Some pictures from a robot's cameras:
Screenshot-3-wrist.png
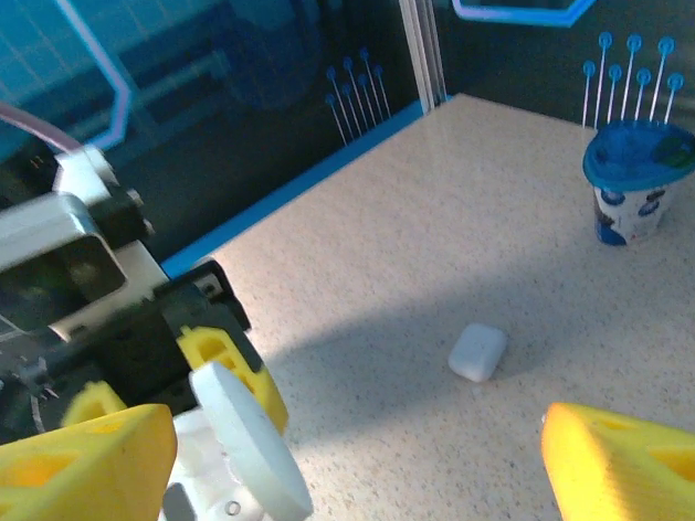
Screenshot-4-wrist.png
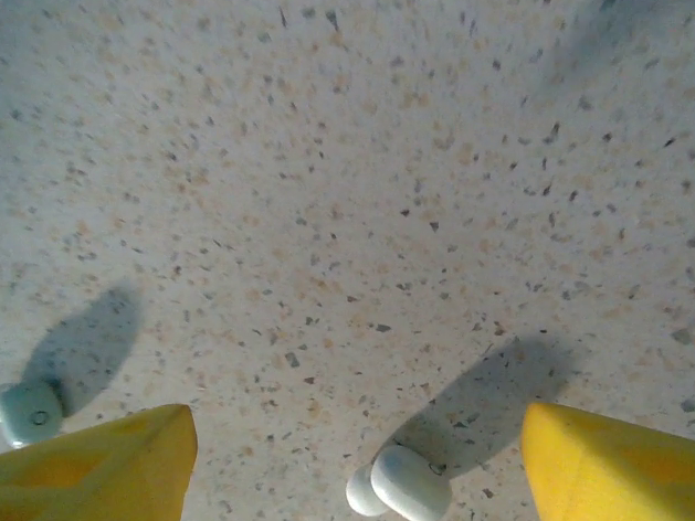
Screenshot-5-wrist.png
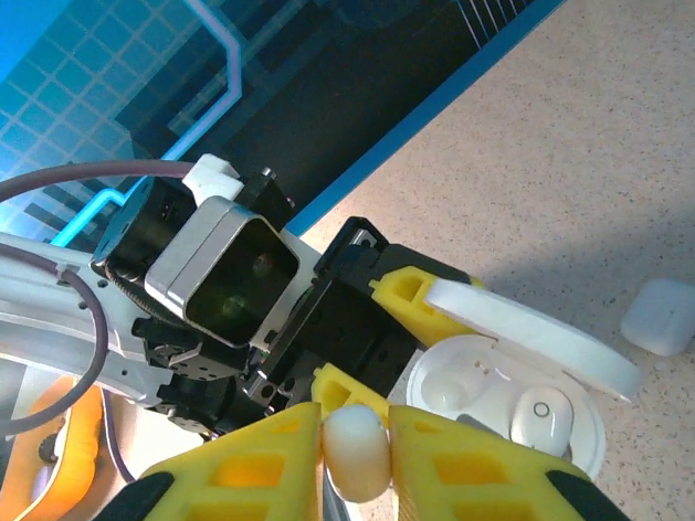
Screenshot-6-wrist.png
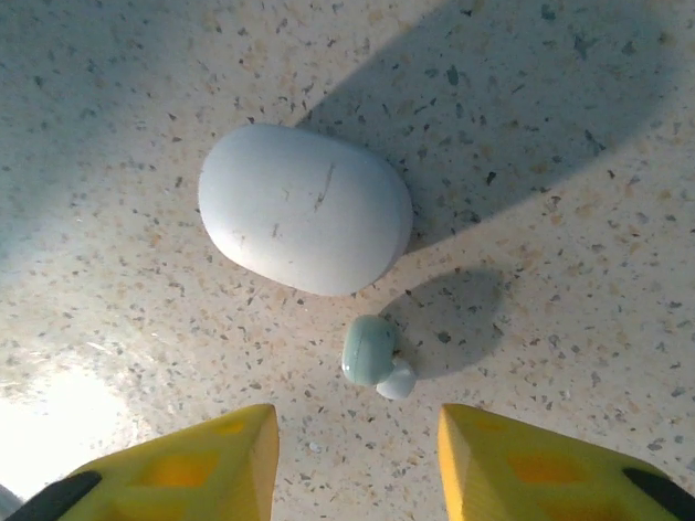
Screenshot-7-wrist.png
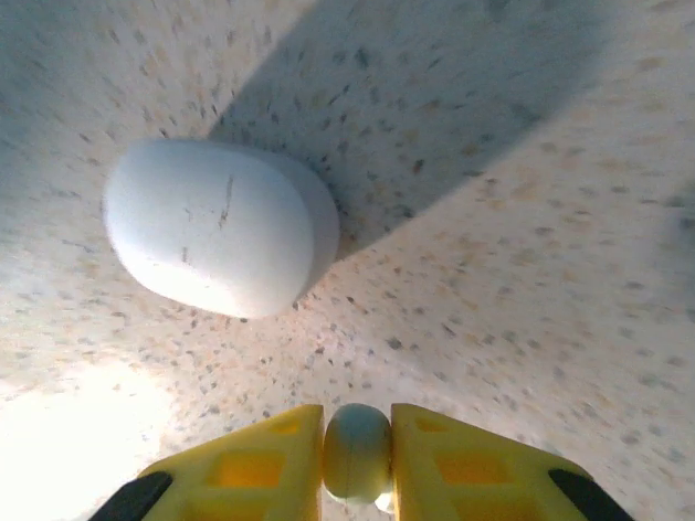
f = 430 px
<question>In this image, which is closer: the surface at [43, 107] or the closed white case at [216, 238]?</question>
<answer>The closed white case at [216, 238]</answer>
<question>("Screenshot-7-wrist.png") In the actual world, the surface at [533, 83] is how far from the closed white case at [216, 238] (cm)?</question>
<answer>7.9 centimetres</answer>
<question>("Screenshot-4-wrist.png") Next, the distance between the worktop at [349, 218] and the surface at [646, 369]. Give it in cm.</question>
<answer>8.5 centimetres</answer>
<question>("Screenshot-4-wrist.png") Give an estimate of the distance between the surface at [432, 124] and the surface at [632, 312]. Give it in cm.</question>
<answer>7.0 centimetres</answer>
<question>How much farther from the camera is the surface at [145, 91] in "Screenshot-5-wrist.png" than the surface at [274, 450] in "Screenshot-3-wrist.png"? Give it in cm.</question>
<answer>45.0 centimetres</answer>
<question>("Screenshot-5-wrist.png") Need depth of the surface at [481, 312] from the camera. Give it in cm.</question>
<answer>11.5 centimetres</answer>
